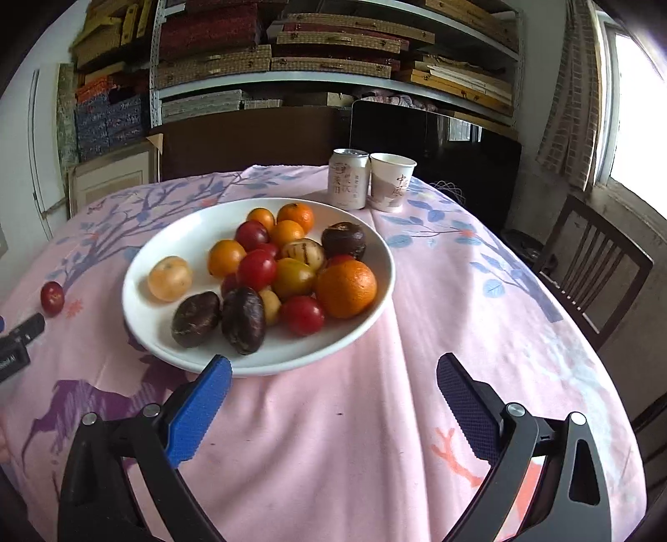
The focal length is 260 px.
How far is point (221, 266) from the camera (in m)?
0.211
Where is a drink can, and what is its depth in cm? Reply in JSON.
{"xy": [348, 164], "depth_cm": 34.1}
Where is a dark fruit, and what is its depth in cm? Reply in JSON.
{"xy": [344, 238], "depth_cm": 22.6}
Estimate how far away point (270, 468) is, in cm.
11.8
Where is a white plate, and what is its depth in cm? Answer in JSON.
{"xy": [191, 236], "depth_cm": 26.6}
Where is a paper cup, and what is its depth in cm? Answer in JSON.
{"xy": [390, 170], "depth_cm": 34.1}
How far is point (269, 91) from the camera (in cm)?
93.2
